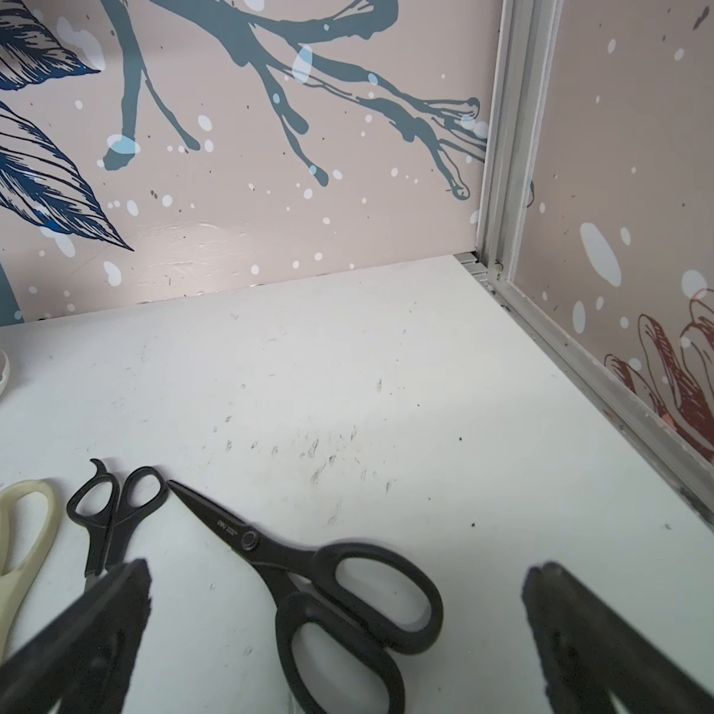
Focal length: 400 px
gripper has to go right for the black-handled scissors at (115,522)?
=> no
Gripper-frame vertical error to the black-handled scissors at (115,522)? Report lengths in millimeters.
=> down by 93
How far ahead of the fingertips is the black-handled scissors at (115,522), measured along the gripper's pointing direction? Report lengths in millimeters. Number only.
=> 100
